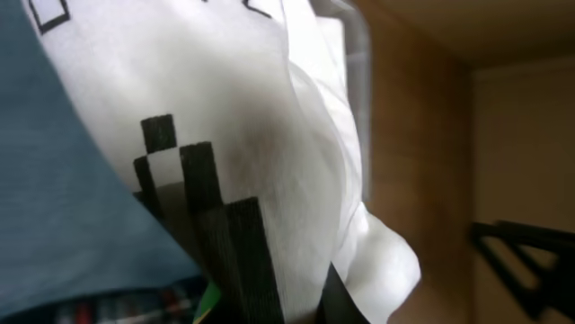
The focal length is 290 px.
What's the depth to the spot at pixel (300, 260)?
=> 6.9 cm
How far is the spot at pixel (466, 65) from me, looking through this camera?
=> 69.3 cm
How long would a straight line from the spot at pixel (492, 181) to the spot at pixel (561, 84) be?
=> 25.3 cm
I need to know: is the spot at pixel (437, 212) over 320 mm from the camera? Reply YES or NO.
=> YES
